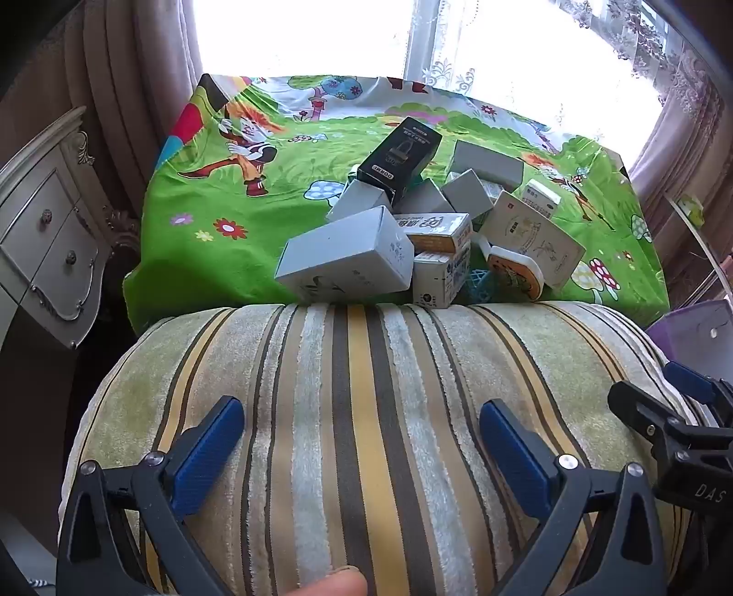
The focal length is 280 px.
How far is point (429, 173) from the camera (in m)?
0.344
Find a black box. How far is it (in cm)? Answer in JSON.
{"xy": [400, 158], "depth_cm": 21.1}
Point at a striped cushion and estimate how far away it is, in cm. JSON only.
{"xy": [367, 390], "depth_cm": 11.4}
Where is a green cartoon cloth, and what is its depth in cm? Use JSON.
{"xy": [216, 266], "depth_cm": 21.0}
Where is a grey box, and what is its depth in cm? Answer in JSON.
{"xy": [346, 256], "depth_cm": 15.2}
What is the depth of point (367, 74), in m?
0.508
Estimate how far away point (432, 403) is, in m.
0.107
